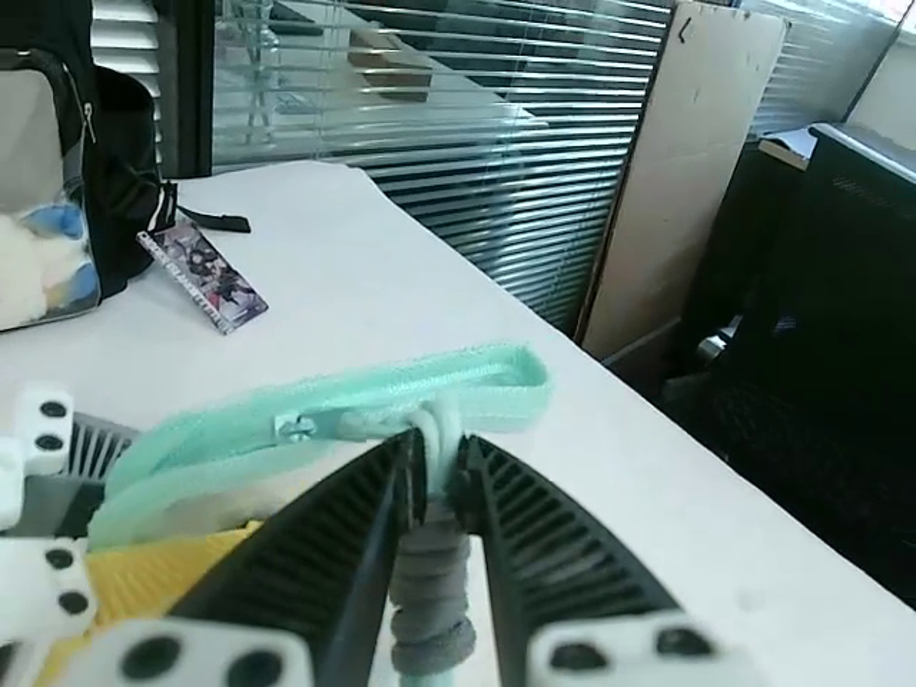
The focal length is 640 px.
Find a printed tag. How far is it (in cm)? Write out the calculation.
Pixel: (208, 274)
Edge pixels: (165, 231), (247, 321)
Size in pixels = √((247 − 165)² + (321 − 231)²) = 122 px
True size ≈ 9.1 cm
Distance from the camera = focal length × true size ÷ size in pixels = 640 × 9.1 ÷ 122 = 47.7 cm
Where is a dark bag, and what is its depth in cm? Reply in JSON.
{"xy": [57, 172], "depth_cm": 39.5}
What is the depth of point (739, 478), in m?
0.50
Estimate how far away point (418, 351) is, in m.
0.53
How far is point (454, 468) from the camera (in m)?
0.13
